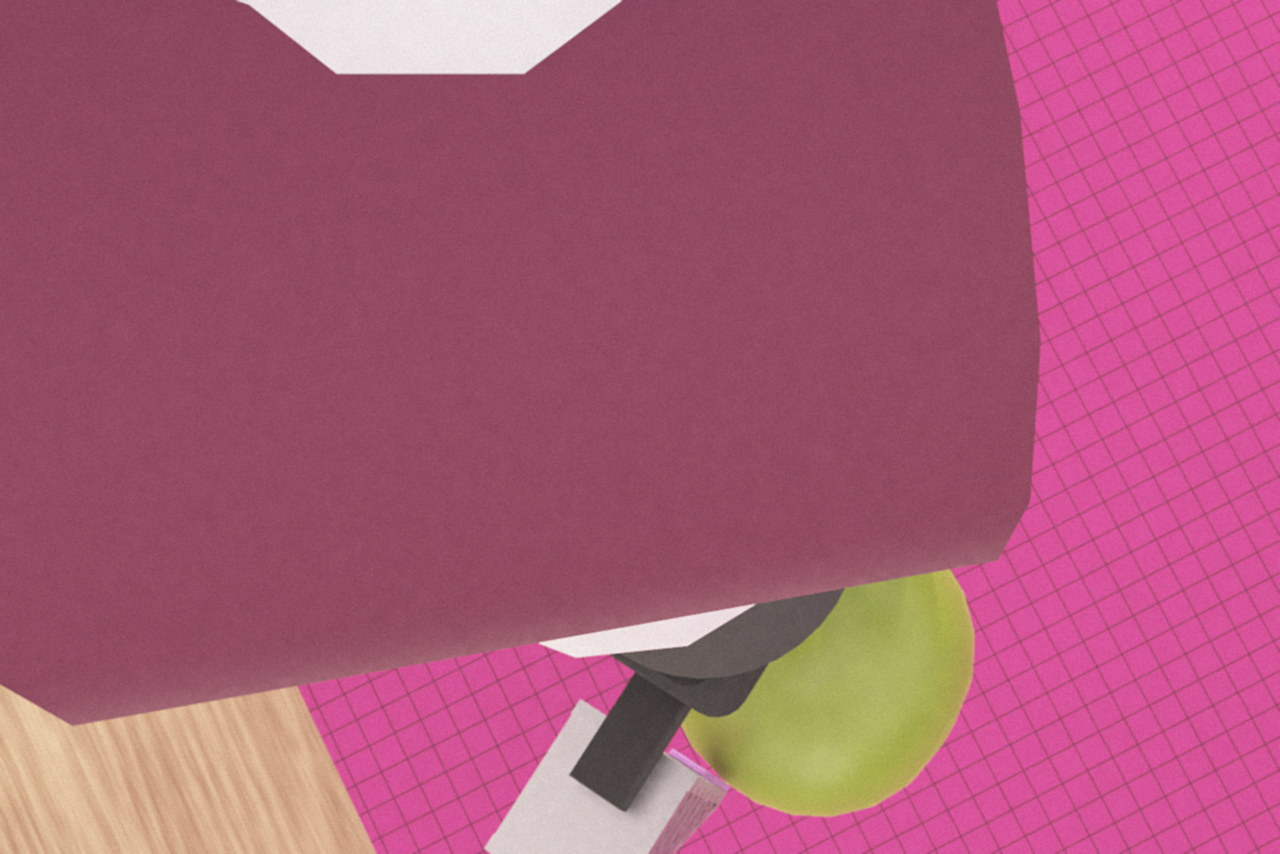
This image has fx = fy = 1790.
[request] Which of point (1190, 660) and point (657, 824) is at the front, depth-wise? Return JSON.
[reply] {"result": "point (657, 824)"}
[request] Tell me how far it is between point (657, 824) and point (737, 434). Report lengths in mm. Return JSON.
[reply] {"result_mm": 201}
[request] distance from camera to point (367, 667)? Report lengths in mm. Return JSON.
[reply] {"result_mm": 196}
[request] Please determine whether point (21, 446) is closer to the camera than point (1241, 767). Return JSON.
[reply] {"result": true}
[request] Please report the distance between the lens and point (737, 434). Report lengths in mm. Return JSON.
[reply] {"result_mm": 168}
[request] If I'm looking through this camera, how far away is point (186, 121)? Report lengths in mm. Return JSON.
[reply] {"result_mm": 158}
